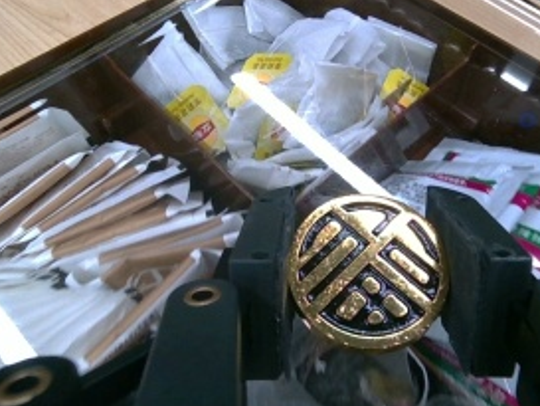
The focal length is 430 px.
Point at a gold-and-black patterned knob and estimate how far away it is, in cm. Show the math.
Location: (366, 274)
Endpoints: (367, 197), (367, 347)
Size in the image = 347 − 197 = 150 px
Actual size ≈ 3.1 cm
Depth = focal length × actual size / size in the image = 430 × 3.1 / 150 = 8.9 cm
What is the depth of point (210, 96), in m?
0.200
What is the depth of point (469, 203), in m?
0.093
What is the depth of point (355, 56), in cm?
20.7
